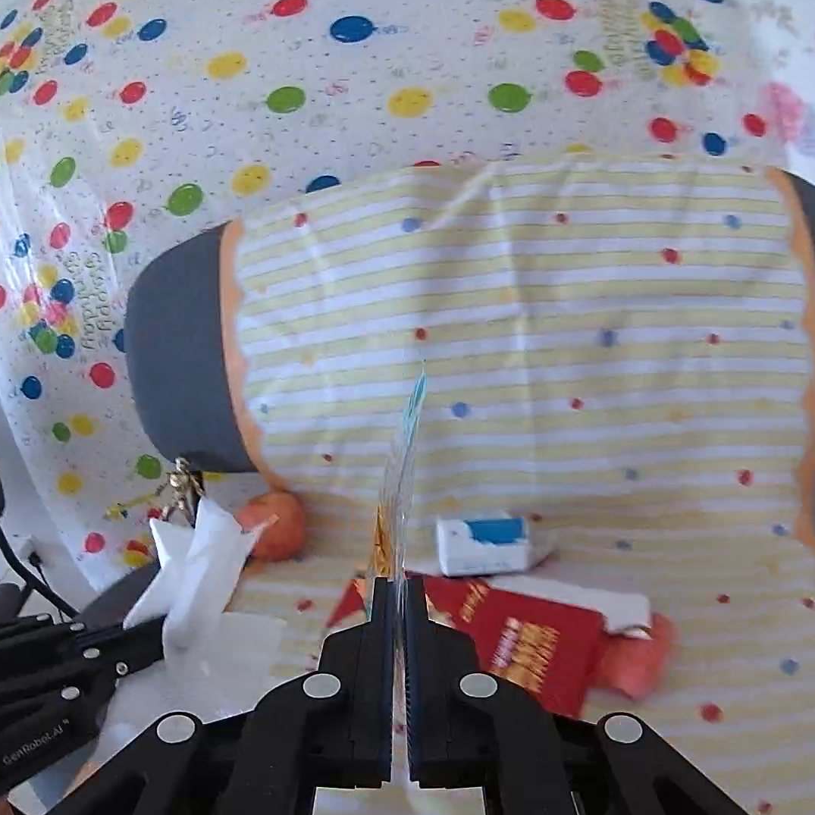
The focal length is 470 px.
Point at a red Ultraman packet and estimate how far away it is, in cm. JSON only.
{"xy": [531, 644], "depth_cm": 27.5}
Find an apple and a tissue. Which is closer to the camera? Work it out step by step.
Apple: at (280, 526), depth ≈ 46.7 cm
Tissue: at (196, 566), depth ≈ 18.8 cm
Comparison: 18.8 < 46.7
Closer: tissue
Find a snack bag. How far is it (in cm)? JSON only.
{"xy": [402, 484], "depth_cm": 15.2}
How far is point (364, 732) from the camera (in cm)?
7.2
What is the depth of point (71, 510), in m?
0.727
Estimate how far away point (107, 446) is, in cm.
66.5
